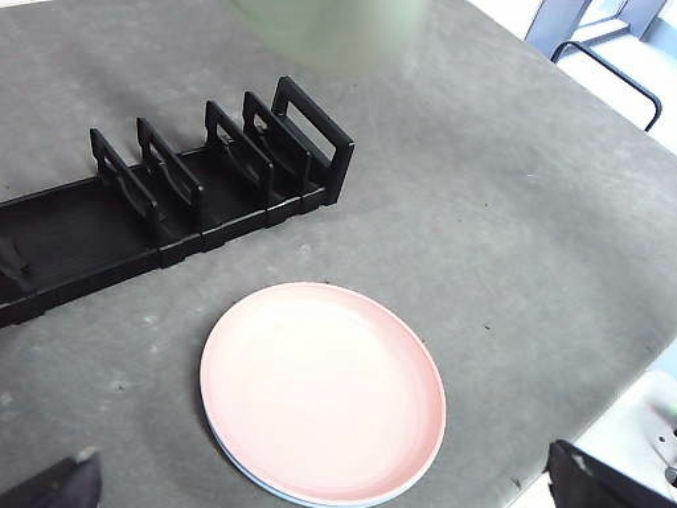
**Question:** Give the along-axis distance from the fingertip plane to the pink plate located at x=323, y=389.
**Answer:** 34.9 centimetres.

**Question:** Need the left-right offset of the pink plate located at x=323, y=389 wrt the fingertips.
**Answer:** 0.4 centimetres to the left.

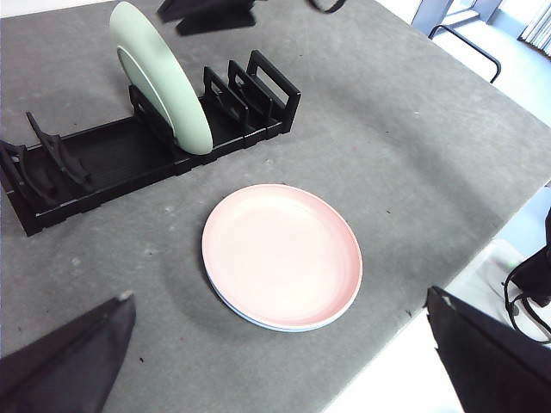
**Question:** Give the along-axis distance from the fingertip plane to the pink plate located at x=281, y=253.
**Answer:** 34.9 centimetres.

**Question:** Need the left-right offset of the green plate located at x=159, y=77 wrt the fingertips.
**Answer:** 13.0 centimetres to the left.

